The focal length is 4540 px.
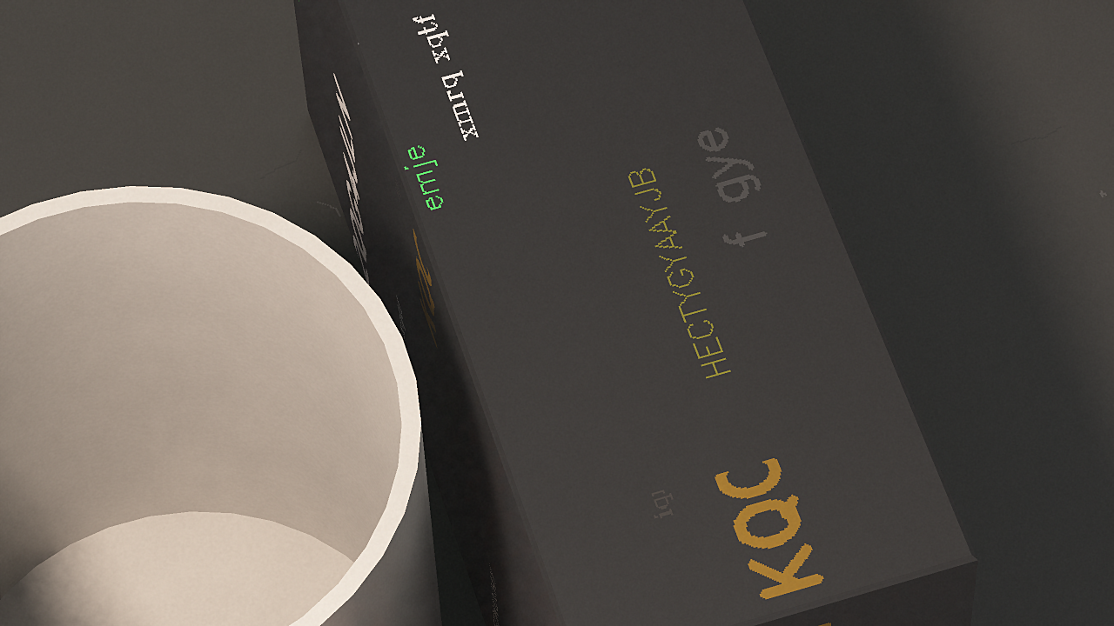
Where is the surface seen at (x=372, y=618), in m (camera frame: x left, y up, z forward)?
(0.028, -0.047, 0.697)

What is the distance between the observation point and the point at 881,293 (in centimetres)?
83.3

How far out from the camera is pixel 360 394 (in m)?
0.739

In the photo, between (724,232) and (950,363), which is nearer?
(724,232)

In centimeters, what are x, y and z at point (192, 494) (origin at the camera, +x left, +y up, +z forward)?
(6.4, -3.2, 80.3)

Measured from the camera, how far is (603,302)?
72.1 cm

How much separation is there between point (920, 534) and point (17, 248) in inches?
5.93

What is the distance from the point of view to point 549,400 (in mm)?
712

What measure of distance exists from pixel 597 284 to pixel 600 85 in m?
0.038

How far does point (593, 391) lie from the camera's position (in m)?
0.713

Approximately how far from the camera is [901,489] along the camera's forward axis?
2.305ft

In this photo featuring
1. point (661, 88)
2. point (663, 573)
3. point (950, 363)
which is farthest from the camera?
point (950, 363)

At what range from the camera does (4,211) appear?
2.779 ft

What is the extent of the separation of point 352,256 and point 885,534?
6.80 inches

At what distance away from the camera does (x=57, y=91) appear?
33.89 inches

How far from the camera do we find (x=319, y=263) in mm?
715

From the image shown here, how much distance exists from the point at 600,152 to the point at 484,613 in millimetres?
100

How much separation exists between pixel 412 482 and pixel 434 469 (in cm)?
11.8

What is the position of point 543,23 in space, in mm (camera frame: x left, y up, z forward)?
(2, 48, 750)

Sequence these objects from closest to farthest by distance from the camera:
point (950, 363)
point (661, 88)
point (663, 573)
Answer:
point (663, 573), point (661, 88), point (950, 363)

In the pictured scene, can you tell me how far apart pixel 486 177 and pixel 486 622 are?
9.8 centimetres

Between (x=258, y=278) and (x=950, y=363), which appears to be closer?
(x=258, y=278)

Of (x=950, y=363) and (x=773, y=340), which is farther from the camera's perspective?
(x=950, y=363)
